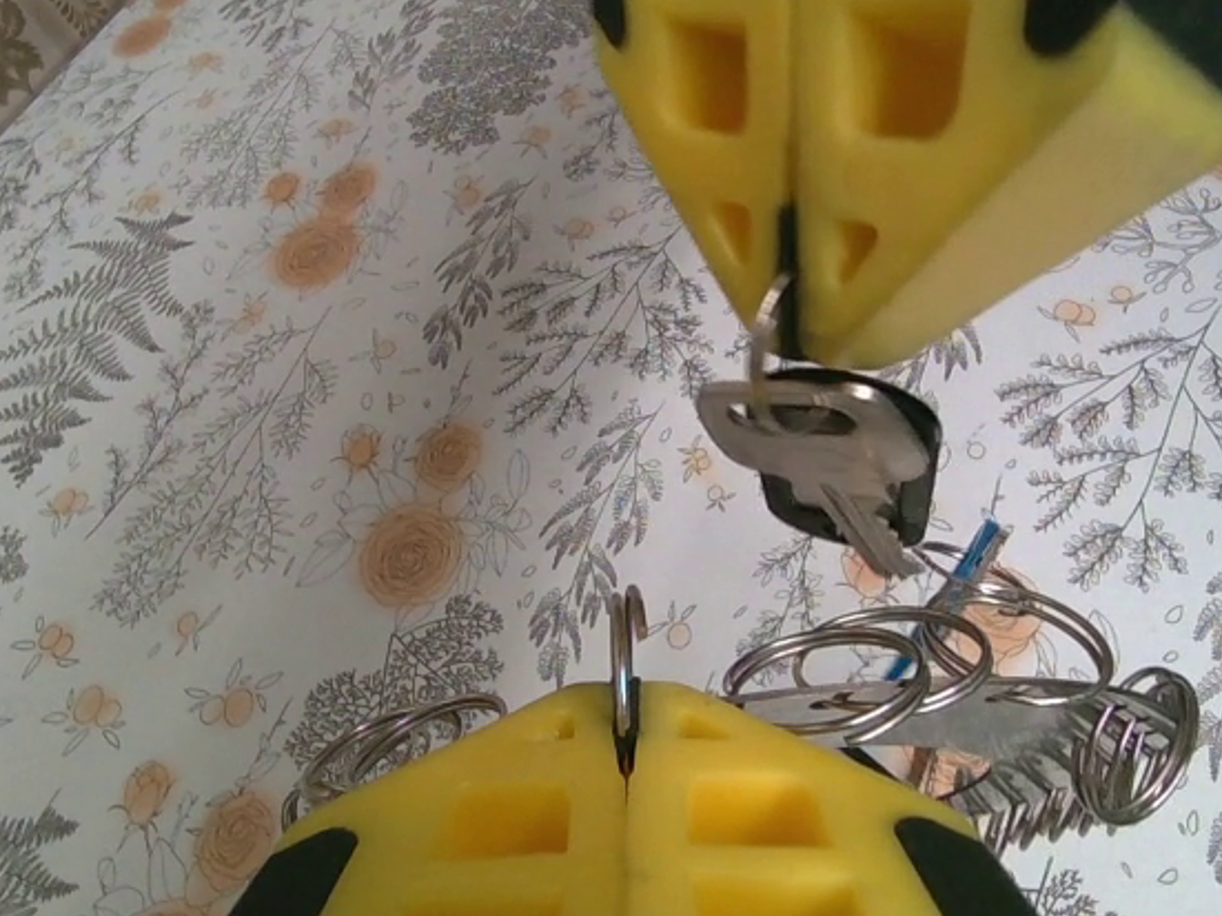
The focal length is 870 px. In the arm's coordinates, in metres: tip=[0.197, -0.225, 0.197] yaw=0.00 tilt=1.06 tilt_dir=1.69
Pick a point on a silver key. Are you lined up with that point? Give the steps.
Silver key: at (815, 442)
Where the gripper would land, going straight down: (759, 885)
Offset right in the picture ≈ 0.024 m
Offset up in the picture ≈ 0.028 m
Picture right, in the arm's axes = (cos(yaw), sin(yaw)) = (cos(0.00), sin(0.00)) = (1.000, 0.000)
Picture up, in the arm's axes = (-sin(yaw), cos(yaw)) = (0.000, 1.000)
Move = offset right · picture right + offset up · picture up = 0.024 · (1.000, 0.000) + 0.028 · (0.000, 1.000) = (0.024, 0.028) m
New position = tip + move = (0.197, -0.225) + (0.024, 0.028) = (0.221, -0.197) m
Distance to move = √(0.024² + 0.028²) = 0.037 m
Lined up (within 0.02 m)? 0.037 ≥ 0.02, so no
